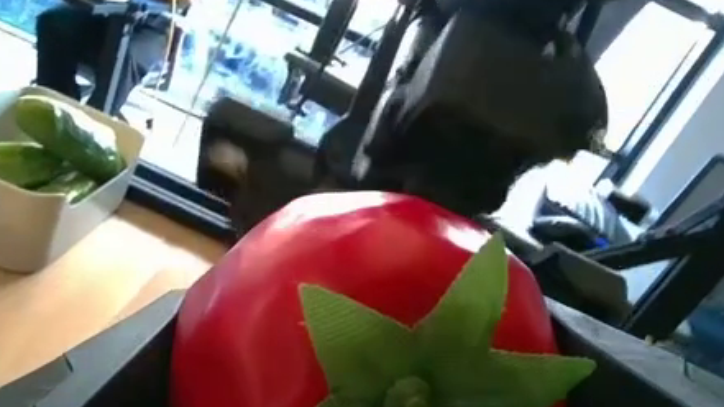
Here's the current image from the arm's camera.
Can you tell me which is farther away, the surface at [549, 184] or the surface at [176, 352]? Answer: surface at [549, 184]
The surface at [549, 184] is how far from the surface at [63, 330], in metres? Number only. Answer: 0.939
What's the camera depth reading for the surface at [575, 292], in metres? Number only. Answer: 0.218
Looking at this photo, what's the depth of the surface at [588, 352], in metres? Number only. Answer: 0.083
